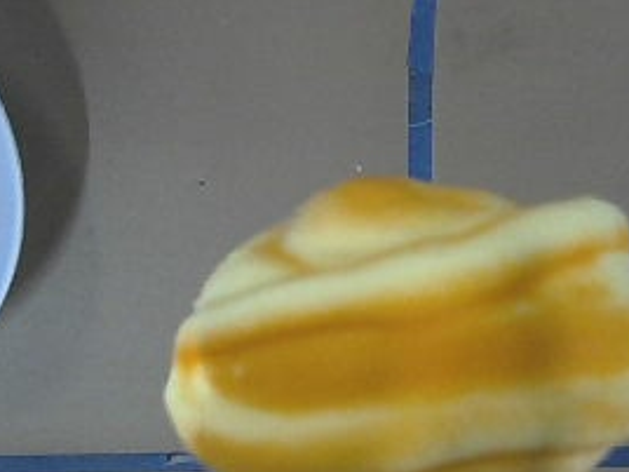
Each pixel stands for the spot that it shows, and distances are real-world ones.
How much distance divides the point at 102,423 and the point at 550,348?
0.390 meters

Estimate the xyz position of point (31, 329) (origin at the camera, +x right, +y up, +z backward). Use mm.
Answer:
(-125, -41, -485)

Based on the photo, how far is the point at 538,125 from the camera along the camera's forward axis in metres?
0.458

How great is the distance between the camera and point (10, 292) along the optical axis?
481 millimetres

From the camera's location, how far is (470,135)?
45.9 cm

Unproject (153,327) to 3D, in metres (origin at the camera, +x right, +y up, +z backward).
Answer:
(-0.071, -0.040, -0.485)

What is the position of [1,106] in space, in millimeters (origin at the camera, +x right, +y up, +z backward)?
(-127, 52, -440)

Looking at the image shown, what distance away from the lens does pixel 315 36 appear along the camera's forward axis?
44.8cm

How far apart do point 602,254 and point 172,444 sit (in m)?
0.385

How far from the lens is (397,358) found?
134 mm

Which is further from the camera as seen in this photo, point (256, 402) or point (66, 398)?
point (66, 398)

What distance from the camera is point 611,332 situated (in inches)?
5.38

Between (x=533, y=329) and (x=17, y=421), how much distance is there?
40.2 centimetres

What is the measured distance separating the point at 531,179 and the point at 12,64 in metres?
0.225

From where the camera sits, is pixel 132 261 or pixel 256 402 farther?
pixel 132 261

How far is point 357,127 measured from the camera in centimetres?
45.9

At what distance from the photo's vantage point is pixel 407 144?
461 millimetres

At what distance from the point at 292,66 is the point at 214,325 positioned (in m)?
0.320

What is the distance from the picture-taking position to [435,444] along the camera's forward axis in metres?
0.133

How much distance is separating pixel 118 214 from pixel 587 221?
350 mm
